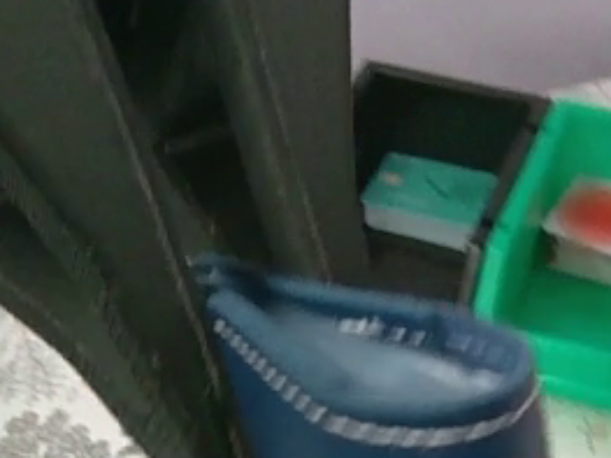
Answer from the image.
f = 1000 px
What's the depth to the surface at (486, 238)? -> About 19.7 inches from the camera.
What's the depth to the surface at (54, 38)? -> About 4.5 inches from the camera.
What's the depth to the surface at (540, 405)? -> About 3.4 inches from the camera.
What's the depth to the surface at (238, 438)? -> About 4.7 inches from the camera.
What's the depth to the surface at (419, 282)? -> About 23.3 inches from the camera.
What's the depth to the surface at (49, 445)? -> About 20.7 inches from the camera.
